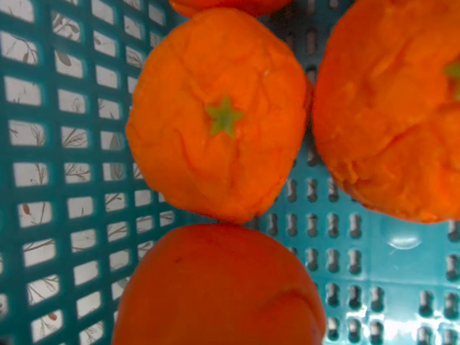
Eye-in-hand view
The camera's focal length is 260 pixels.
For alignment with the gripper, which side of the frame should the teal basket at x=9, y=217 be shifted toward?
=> right
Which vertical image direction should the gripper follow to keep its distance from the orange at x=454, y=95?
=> down
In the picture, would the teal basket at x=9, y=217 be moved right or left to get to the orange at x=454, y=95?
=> right
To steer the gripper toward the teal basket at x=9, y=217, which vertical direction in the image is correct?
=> up
